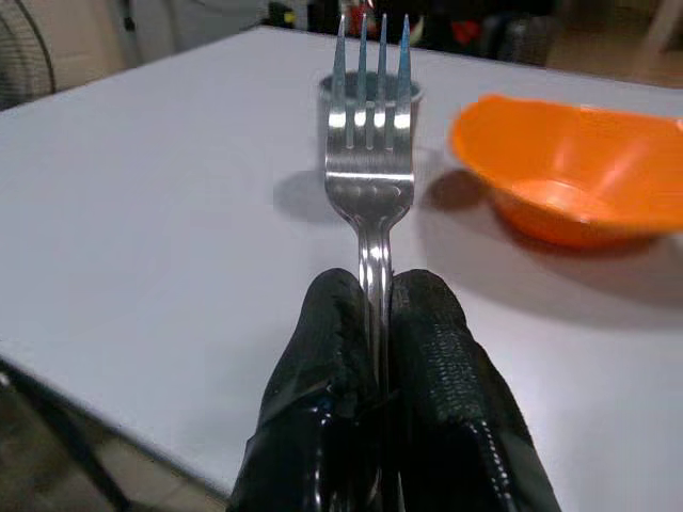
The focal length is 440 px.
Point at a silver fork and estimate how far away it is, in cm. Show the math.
Position in the image: (368, 157)
Edges: (333, 206), (410, 206)
Apparent span = 410 - 333 = 77 px
True span ≈ 2.1 cm
Distance = focal length × true span / apparent span = 440 × 2.1 / 77 = 12.0 cm
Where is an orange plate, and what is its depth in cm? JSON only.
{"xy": [582, 176], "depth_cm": 33.1}
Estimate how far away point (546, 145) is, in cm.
34.5
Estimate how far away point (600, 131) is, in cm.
33.0
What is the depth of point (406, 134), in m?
0.125
